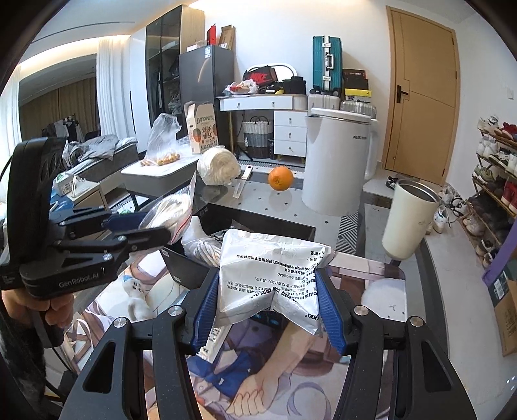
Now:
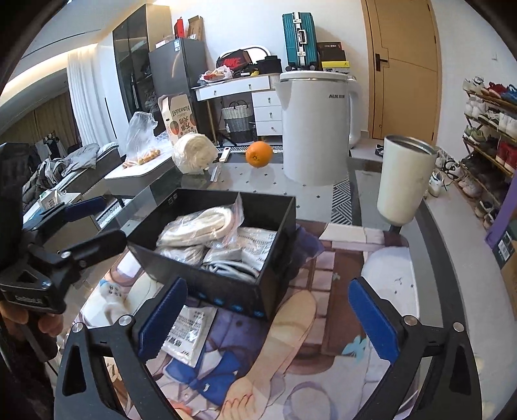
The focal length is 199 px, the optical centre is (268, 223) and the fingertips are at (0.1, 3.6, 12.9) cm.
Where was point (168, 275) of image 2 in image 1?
[195, 278]
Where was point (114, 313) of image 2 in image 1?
[138, 308]
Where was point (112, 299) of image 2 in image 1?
[135, 294]
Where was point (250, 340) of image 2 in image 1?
[264, 343]
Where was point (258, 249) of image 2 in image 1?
[278, 268]
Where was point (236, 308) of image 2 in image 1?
[256, 315]
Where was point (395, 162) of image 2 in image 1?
[403, 205]
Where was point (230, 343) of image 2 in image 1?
[246, 345]
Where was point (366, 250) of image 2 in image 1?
[367, 278]
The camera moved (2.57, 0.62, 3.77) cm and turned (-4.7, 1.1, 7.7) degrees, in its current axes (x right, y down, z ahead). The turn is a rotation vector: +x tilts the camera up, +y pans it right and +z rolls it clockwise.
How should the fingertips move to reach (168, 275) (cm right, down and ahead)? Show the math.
In image 1: (195, 278)
Lens distortion: too large to triangulate
Depth by eye ≈ 18.9 cm
Right of the camera ≈ -10.6 cm
Down from the camera ≈ 5.5 cm
Offset = (right, down, depth) − fingertips = (-10.6, 5.5, 18.9) − (0.1, 3.6, 12.9) = (-10.7, 1.9, 6.0) cm
Is that point where the fingertips would close? no
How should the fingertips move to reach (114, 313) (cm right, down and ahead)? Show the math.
In image 1: (138, 308)
Lens distortion: too large to triangulate
Depth by eye ≈ 15.7 cm
Right of the camera ≈ -17.3 cm
Down from the camera ≈ 10.1 cm
Offset = (right, down, depth) − fingertips = (-17.3, 10.1, 15.7) − (0.1, 3.6, 12.9) = (-17.4, 6.5, 2.8) cm
Is that point where the fingertips would close? no
